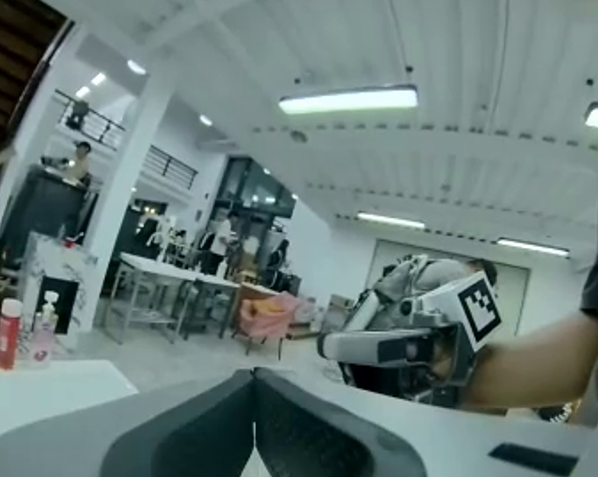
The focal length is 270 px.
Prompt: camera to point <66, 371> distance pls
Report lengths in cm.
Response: 62.0 cm

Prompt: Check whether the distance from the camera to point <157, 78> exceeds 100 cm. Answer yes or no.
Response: yes

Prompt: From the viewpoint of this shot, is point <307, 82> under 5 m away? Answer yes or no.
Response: yes

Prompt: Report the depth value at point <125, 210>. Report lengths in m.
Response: 2.071 m

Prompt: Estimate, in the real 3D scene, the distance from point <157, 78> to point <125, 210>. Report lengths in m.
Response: 1.338 m

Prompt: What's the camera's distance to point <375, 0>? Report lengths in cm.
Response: 142.0 cm

